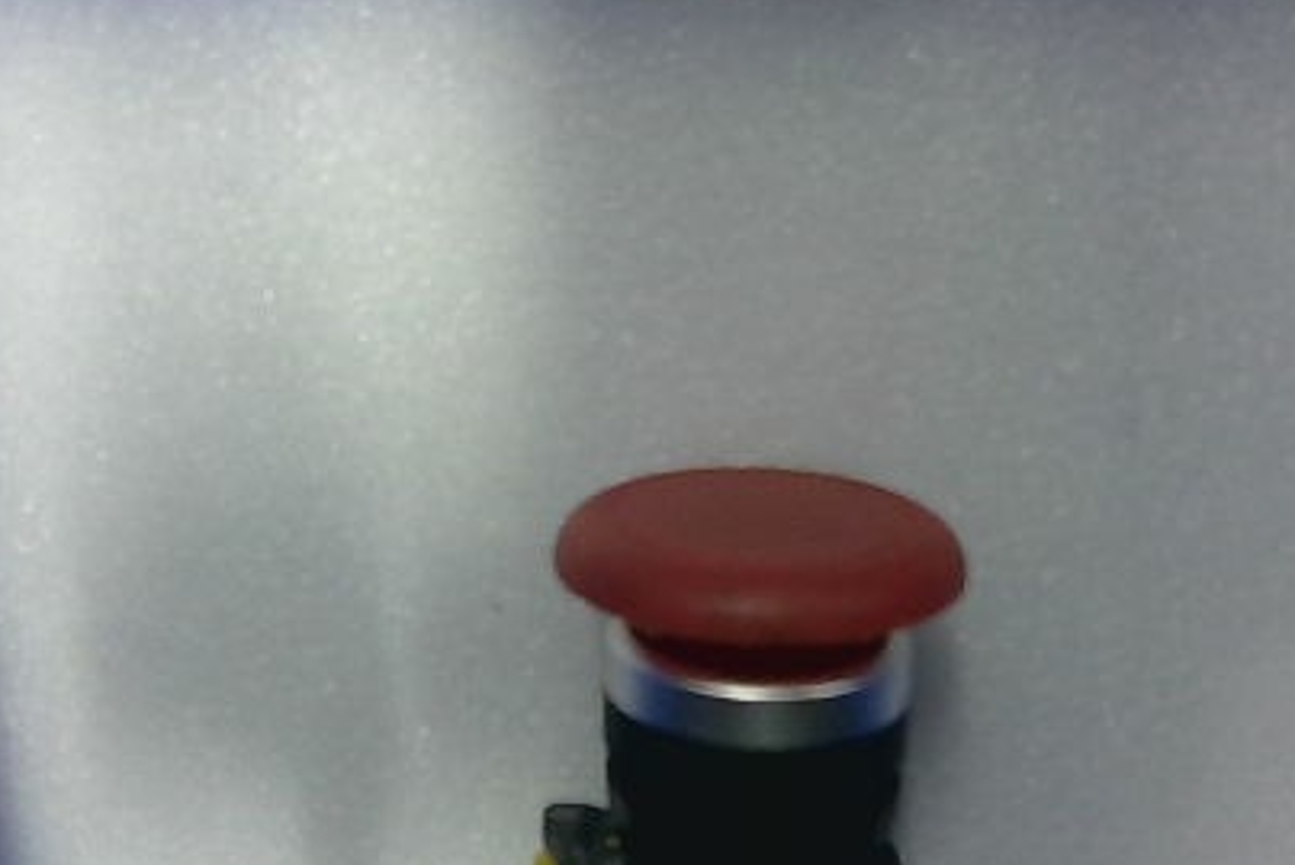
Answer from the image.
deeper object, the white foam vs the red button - the white foam
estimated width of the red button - 3.6 cm
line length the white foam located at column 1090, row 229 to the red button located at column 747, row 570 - 5.8 cm
